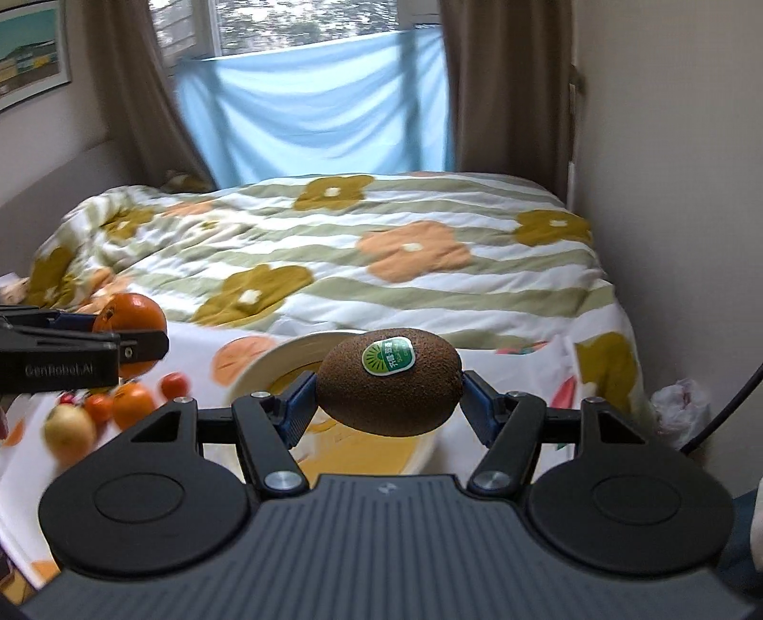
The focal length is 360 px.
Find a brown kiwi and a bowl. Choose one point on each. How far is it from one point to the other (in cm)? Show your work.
Brown kiwi: pixel (406, 403), depth: about 11.7 cm
Bowl: pixel (329, 446), depth: about 29.1 cm
Gap across the image: about 11.3 cm
Depth gap = 29.1 - 11.7 = 17.4 cm
Distance = sqrt(gap across the image^2 + depth gap^2) = sqrt(11.3^2 + 17.4^2) = 20.7 cm
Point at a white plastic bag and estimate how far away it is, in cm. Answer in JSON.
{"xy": [682, 405], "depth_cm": 51.2}
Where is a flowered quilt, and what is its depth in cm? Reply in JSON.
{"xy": [483, 261], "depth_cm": 82.7}
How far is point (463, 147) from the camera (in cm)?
132.8
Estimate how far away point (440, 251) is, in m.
0.868
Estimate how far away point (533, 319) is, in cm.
64.4
